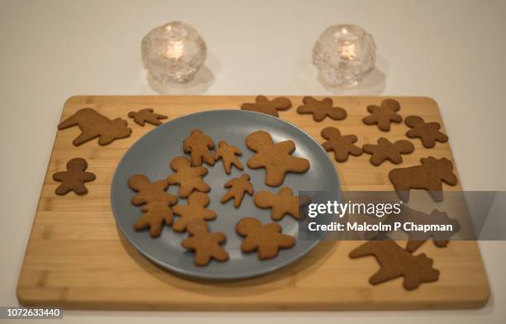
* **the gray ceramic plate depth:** 857 mm
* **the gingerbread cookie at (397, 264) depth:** 825 mm
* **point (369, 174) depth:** 916 mm
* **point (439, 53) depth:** 1131 mm
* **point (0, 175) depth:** 937 mm
